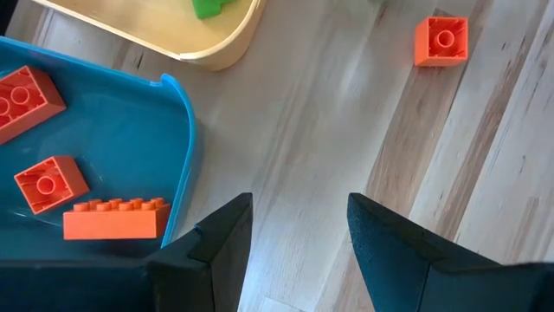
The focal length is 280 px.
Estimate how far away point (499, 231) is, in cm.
23.8
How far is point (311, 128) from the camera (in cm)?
23.3
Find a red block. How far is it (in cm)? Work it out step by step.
Location: (50, 182)
Edges: (40, 162), (62, 203)
Apparent size = √((62 − 40)² + (203 − 162)²) = 47 px
True size ≈ 3.4 cm
Distance from the camera = focal length × true size ÷ apparent size = 280 × 3.4 ÷ 47 = 20.3 cm
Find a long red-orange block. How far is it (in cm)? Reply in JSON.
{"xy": [116, 219], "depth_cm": 19.5}
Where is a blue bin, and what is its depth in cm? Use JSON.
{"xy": [124, 128], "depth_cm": 22.6}
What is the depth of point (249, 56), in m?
0.23
